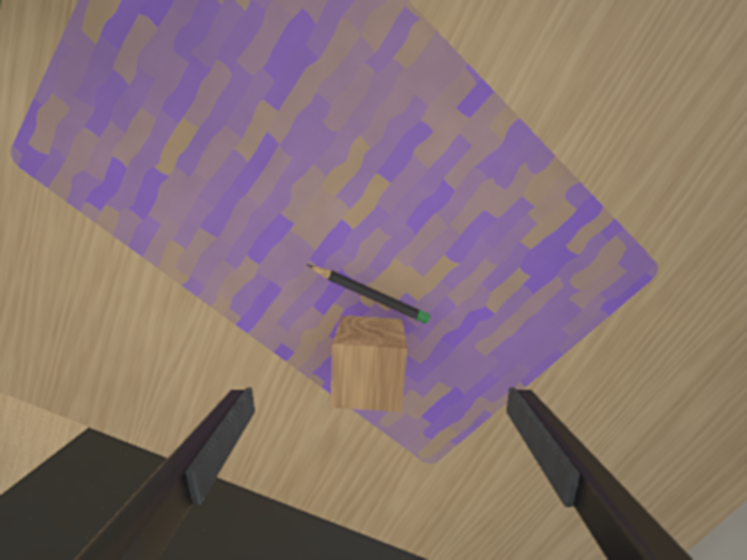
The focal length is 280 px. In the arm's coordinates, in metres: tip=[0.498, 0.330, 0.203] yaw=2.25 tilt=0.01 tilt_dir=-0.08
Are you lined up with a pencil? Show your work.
Pencil: pixel (372, 293)
Going straight down, the gripper lands at: (379, 302)
Error right in the image ≈ -0.006 m
Error up in the image ≈ 0.007 m
Image right, in the arm's axes = (cos(yaw), sin(yaw)) = (cos(2.25), sin(2.25)) = (-0.628, 0.778)
Image up, in the arm's axes = (-sin(yaw), cos(yaw)) = (-0.778, -0.628)
Move = error right × image right + error up × image up = -0.006 × (-0.628, 0.778) + 0.007 × (-0.778, -0.628) = (-0.002, -0.009) m
Target = tip + move = (0.498, 0.330) + (-0.002, -0.009) = (0.496, 0.321) m
Length of the move = √((-0.002)² + (-0.009)²) = 0.009 m
Lined up (within 0.02 m)? 0.009 < 0.02, so yes
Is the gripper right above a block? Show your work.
Block: pixel (368, 363)
Going straight down, the gripper lands at: (379, 302)
Error right in the image ≈ -0.008 m
Error up in the image ≈ -0.029 m
Image right, in the arm's axes = (cos(yaw), sin(yaw)) = (cos(2.25), sin(2.25)) = (-0.628, 0.778)
Image up, in the arm's axes = (-sin(yaw), cos(yaw)) = (-0.778, -0.628)
Move = error right × image right + error up × image up = -0.008 × (-0.628, 0.778) + (-0.029) × (-0.778, -0.628) = (0.028, 0.012) m
Target = tip + move = (0.498, 0.330) + (0.028, 0.012) = (0.526, 0.342) m
Length of the move = √(0.028² + 0.012²) = 0.030 m
Lined up (within 0.02 m)? 0.030 ≥ 0.02, so no
